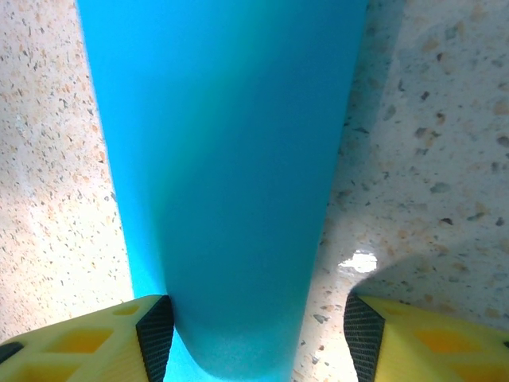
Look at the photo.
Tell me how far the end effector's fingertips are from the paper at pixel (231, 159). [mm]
49 millimetres
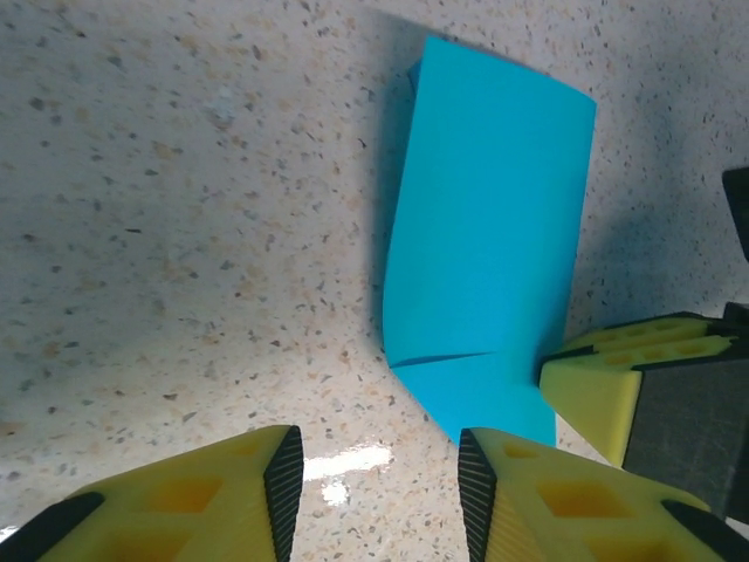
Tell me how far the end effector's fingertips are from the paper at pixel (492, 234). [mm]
101 millimetres
